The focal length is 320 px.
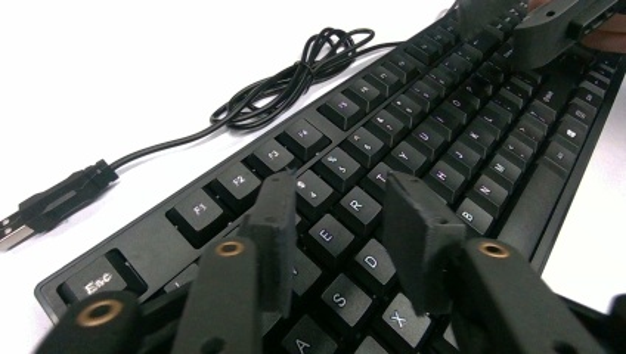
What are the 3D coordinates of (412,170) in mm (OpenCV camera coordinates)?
(45, -3, 143)

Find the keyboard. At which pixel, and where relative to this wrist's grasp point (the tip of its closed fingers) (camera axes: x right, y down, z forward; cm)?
(445,120), offset (5.9, -3.6, 5.4)

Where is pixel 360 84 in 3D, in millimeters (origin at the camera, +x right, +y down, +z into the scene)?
(26, -49, 171)

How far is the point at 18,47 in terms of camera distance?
0.587ft

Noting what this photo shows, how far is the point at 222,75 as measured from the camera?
0.627 ft

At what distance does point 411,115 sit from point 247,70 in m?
0.103

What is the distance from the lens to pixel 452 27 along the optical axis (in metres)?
0.224

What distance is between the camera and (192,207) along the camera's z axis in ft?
0.382

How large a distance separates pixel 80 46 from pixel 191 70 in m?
0.067

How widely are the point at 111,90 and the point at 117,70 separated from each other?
0.017m

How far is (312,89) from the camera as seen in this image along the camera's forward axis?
19.7 cm

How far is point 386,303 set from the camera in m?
0.111

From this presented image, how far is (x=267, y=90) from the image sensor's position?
183 mm

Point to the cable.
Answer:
[296, 77]

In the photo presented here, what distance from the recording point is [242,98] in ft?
0.588

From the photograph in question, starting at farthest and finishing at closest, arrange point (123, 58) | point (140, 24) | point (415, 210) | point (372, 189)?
point (140, 24) > point (123, 58) > point (372, 189) > point (415, 210)

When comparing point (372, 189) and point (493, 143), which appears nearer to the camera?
point (372, 189)

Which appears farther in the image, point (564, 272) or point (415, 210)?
point (564, 272)

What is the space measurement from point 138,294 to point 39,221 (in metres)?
0.056
